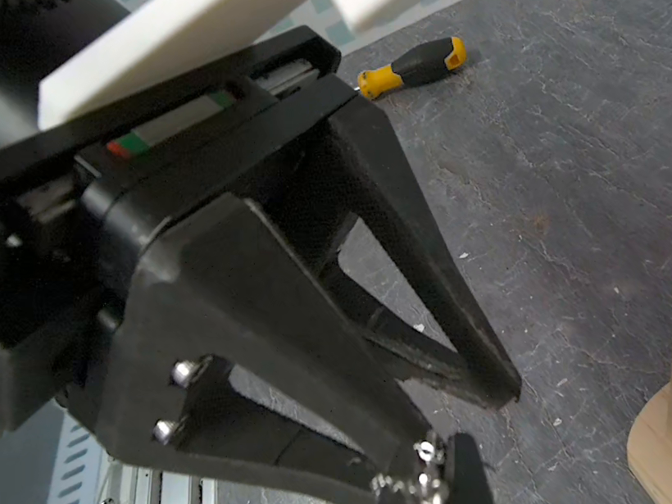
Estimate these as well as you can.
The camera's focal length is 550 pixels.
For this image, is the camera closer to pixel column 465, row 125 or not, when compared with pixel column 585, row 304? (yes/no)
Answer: no
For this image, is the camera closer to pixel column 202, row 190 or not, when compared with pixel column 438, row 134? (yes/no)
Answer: yes
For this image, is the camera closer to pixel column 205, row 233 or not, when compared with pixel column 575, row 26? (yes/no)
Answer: yes
